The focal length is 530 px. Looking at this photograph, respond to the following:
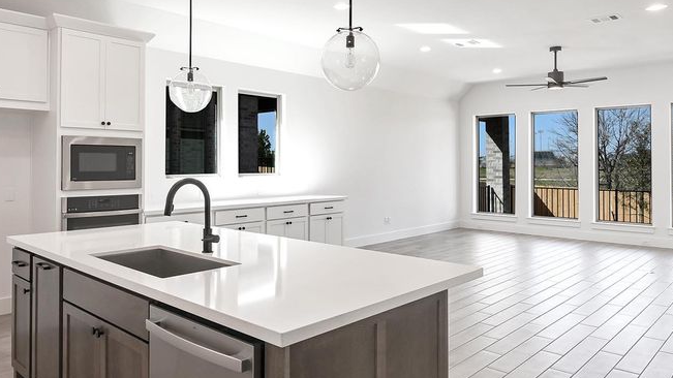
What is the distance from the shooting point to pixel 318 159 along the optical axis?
7533 millimetres

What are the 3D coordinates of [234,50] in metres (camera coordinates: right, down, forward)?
(-1.20, -1.60, 6.15)

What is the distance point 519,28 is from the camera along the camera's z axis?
6.37 metres

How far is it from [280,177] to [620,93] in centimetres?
581

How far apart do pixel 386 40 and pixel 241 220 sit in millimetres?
2964

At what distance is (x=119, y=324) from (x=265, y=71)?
522 centimetres

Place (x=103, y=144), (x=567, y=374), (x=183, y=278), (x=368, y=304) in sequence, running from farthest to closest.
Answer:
(x=103, y=144) → (x=567, y=374) → (x=183, y=278) → (x=368, y=304)

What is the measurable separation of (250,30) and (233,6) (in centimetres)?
91

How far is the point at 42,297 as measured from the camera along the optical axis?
2467 mm

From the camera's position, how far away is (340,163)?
7917mm

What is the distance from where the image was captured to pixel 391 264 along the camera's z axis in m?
2.16

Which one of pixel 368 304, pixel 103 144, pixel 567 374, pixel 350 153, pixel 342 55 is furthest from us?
pixel 350 153

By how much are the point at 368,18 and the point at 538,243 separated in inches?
199

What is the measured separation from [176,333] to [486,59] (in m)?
7.43

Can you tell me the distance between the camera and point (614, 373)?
3325 millimetres

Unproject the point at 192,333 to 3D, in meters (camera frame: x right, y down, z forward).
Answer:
(-0.44, 0.44, 1.57)

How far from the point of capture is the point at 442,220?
10389mm

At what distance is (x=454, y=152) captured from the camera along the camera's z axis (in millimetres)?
10725

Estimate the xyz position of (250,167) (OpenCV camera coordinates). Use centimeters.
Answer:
(-109, -26, 661)

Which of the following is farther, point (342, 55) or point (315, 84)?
point (315, 84)

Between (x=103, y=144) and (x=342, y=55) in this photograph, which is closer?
(x=342, y=55)

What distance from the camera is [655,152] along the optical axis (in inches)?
347

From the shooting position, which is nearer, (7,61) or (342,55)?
(342,55)
